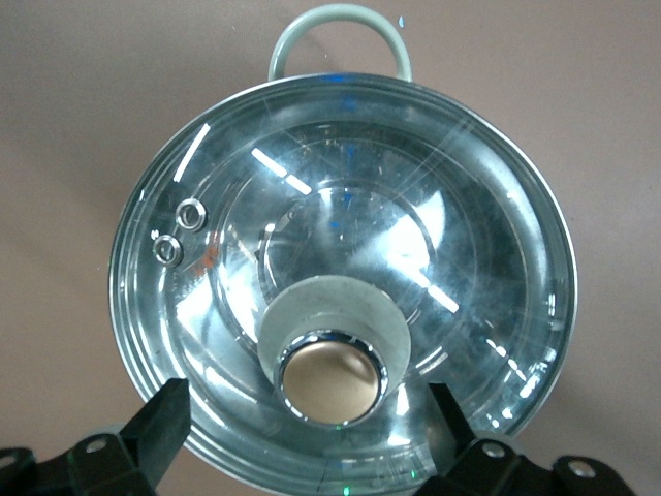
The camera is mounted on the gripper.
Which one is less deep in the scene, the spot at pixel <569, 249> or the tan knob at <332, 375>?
tan knob at <332, 375>

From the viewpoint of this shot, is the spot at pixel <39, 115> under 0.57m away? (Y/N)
Y

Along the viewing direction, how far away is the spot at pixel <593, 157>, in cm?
30.9

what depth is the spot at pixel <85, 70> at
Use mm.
312

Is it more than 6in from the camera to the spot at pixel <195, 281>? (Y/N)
Y

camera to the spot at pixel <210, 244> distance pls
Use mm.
211

